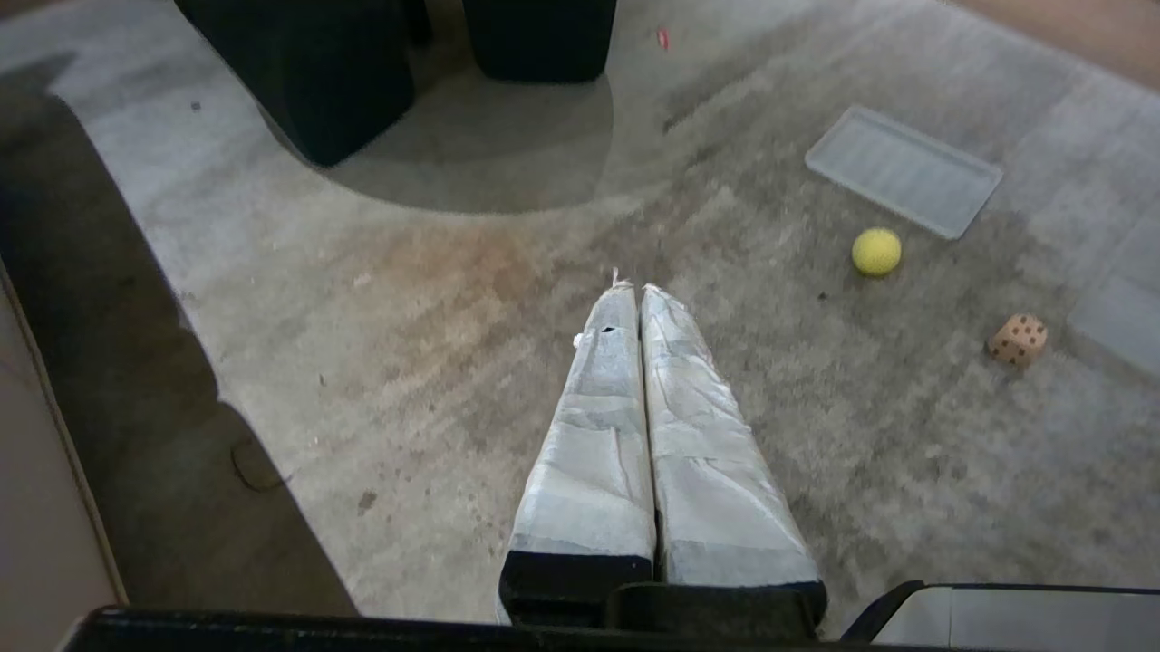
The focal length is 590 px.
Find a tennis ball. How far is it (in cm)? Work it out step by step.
Position in the image: (875, 254)
Endpoints: (876, 228), (876, 275)
Apparent size = 275 − 228 = 47 px
Physical size ≈ 6.8 cm
Depth = focal length × physical size / apparent size = 590 × 6.8 / 47 = 85.4 cm
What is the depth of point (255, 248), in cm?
94.5
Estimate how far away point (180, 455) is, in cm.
76.7
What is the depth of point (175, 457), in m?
0.766
